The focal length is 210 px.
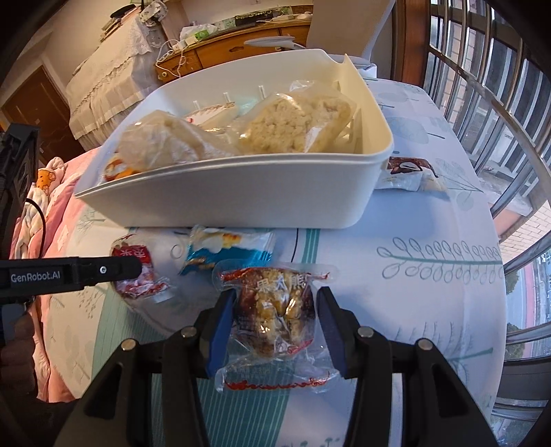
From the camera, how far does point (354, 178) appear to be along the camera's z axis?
103 mm

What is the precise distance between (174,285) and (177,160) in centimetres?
11.4

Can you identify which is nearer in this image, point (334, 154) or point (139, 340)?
point (334, 154)

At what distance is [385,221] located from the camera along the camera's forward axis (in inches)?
6.52

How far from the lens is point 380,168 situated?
0.099 m

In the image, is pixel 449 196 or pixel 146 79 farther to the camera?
pixel 146 79

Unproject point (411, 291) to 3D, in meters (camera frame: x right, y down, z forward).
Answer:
(0.104, 0.043, 0.135)

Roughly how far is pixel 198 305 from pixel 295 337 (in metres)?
0.097

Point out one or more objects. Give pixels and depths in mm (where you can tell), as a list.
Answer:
- blue snack packet [227, 253]: 161 mm
- white bin [220, 203]: 148 mm
- clear-wrapped brown walnut-date snack [275, 309]
- brown-and-white snack packet [409, 174]: 160 mm
- wooden dresser [220, 52]

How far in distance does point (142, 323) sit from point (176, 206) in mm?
121

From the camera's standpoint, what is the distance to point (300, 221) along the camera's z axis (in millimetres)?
160

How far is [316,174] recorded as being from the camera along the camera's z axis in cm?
10.5

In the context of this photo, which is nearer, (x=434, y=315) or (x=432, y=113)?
(x=434, y=315)

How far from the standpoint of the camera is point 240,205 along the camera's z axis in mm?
147

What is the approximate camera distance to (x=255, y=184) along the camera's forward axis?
0.122 meters

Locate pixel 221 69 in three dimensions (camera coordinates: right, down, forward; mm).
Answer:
(-83, -252, 236)

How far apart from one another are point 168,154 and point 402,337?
20.6 centimetres

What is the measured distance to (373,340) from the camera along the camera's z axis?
0.070 metres
